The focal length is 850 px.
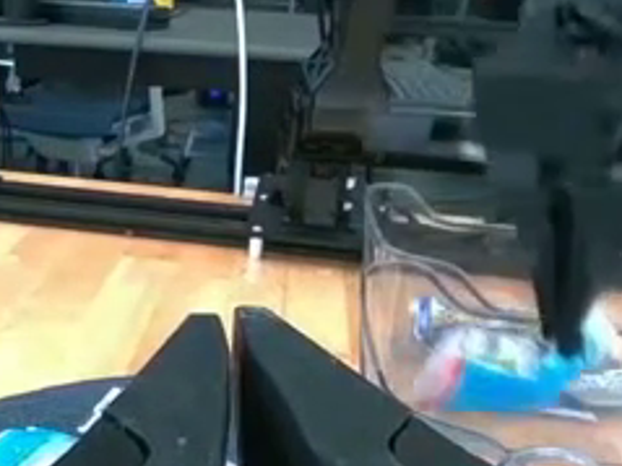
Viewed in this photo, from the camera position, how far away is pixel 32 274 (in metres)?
0.64

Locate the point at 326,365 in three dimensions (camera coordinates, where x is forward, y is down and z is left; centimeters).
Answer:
(8.8, 1.3, -0.1)

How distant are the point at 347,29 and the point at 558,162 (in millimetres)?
338

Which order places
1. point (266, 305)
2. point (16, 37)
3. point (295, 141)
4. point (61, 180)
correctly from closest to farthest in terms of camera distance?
1. point (266, 305)
2. point (295, 141)
3. point (61, 180)
4. point (16, 37)

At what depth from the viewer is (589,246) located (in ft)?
1.24

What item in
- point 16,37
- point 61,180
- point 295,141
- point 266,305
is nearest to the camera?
point 266,305

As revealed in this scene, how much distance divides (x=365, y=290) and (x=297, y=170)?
15.5cm

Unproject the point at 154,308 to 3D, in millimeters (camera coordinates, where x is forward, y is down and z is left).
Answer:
(612, 56, 115)

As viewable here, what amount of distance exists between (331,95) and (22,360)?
0.33 meters

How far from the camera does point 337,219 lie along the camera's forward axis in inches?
30.43

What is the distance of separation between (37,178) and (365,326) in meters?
0.43

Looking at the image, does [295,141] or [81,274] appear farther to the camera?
[295,141]

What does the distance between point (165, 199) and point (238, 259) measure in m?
0.14

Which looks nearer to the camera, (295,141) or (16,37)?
(295,141)

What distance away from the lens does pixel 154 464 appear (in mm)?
64

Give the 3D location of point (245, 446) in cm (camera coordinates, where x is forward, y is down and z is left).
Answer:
(9.3, 2.3, 0.7)

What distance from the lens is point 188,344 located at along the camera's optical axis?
3.62 inches

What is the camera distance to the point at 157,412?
0.243 ft

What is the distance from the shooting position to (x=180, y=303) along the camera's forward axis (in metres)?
0.63

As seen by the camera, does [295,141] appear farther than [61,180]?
No

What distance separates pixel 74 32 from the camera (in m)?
1.07

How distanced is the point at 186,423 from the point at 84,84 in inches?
41.30

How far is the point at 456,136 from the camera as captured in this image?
0.39 metres
